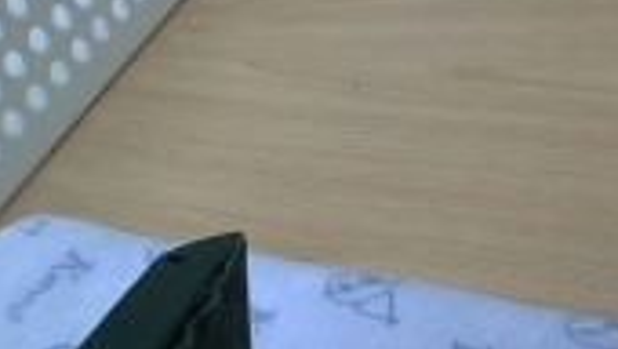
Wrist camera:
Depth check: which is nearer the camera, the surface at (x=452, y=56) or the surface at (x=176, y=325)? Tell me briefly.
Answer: I'd say the surface at (x=176, y=325).
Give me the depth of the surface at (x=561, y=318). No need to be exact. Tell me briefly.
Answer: The surface at (x=561, y=318) sits about 0.16 m away.
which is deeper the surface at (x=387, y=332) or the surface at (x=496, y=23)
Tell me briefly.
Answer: Probably the surface at (x=496, y=23).
